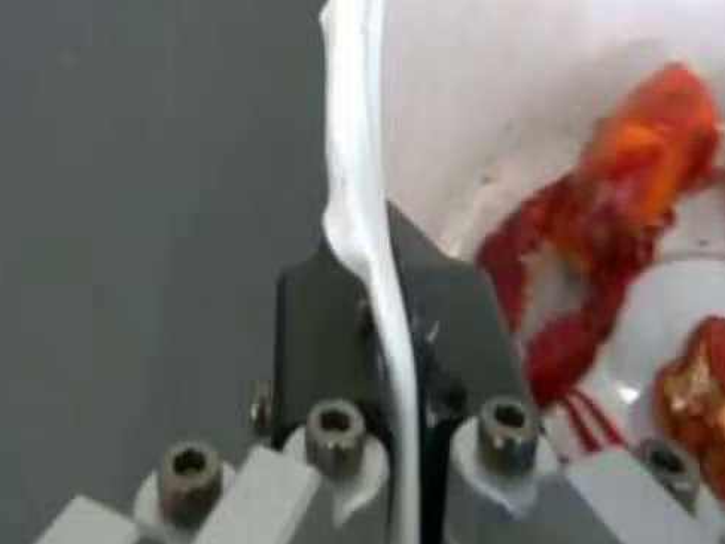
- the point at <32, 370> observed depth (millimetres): 191
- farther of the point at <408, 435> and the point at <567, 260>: point at <567, 260>
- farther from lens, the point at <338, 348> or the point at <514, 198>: point at <514, 198>
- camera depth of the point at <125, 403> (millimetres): 189
